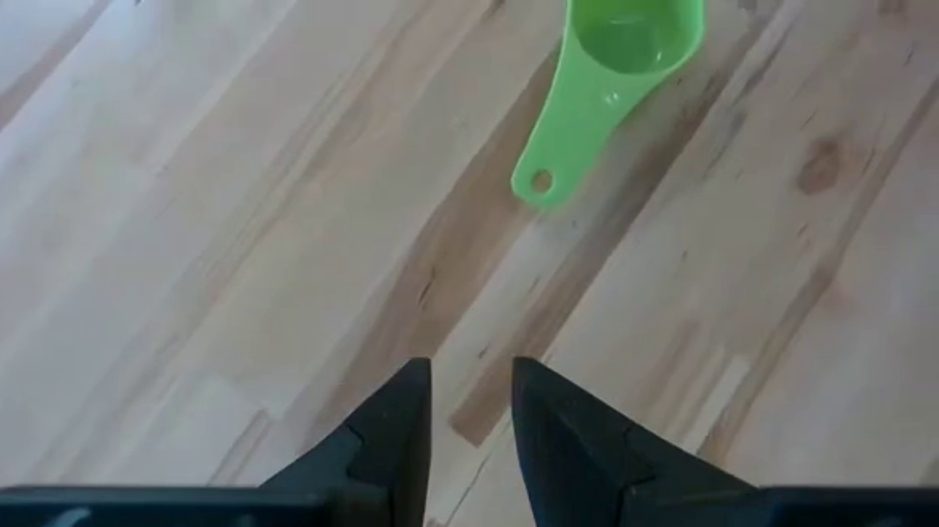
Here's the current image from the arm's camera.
Q: what depth is the green cup at [630, 39] at
Give it in millimeters.
A: Approximately 280 millimetres.
Q: Teleop check: in the wrist view, should I jog up or down to line up with the green cup at [630, 39], and how far, in millimeters?
A: 89 millimetres up.
Q: Quick one: lateral offset from the jaws to the green cup at [630, 39], in millimeters?
A: 98 millimetres right.
